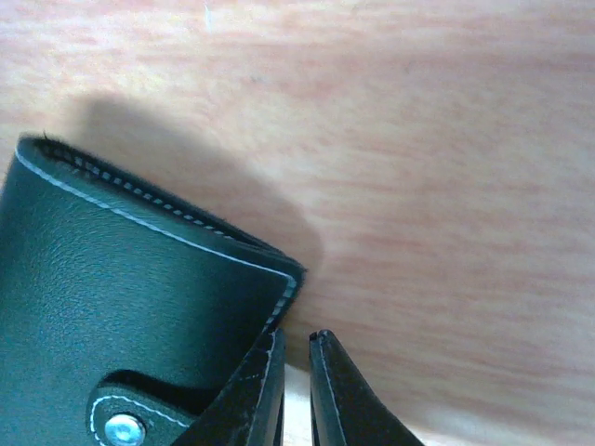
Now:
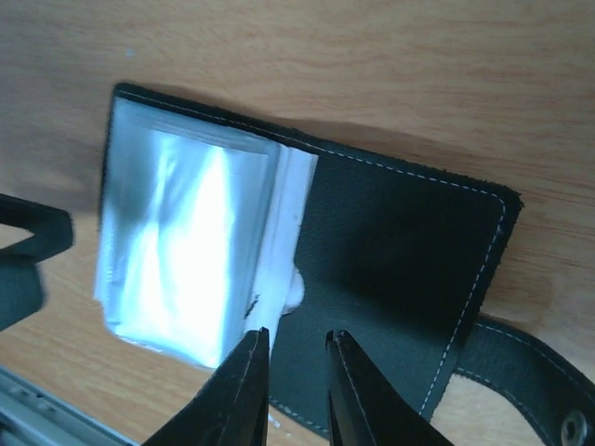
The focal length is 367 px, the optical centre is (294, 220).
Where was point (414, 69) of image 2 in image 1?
[290, 230]
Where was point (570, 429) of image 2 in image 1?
on the gripper
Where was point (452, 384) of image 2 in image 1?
out of view
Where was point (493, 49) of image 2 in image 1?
[373, 214]
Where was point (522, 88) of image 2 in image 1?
[409, 257]
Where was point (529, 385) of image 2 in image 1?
out of view
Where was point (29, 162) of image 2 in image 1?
out of view
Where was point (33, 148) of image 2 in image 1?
out of view
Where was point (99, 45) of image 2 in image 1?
out of view
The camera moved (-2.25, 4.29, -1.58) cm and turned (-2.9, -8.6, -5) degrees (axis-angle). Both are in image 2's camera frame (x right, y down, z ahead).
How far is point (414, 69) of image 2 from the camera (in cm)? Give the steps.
Same point in image 1: (290, 230)
Lens distortion: small
With the camera's turn undone = (290, 230) rotated by (2.9, 8.6, 5) degrees = (345, 213)
Disparity in y = 213 - 69 = 144 px
Pixels from centre = 213 - 220 = -7 px
Depth = (focal length * move down - pixels from centre * move ahead) / disparity = (367 * 4.29 - (-7) * (-1.58)) / 144 = (1574.43 - 11.06) / 144 = 1563.37 / 144 = 10.9 cm
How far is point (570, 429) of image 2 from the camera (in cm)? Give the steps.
Same point in image 1: it moves with the camera, so can't triangulate
Depth ≈ 9.0 cm
